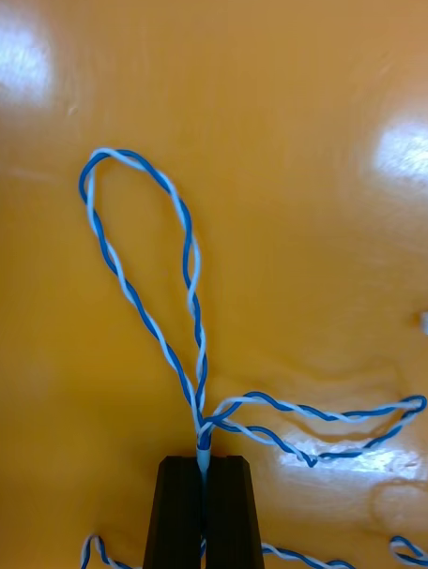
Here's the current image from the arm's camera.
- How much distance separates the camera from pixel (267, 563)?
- roughly 11.9 centimeters
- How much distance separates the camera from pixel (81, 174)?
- roughly 7.9 centimeters
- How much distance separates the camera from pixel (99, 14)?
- roughly 7.0 centimeters
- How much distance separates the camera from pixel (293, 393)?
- roughly 9.8 centimeters
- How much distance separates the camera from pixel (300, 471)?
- roughly 10.6 centimeters
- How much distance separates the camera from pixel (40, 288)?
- roughly 8.6 centimeters
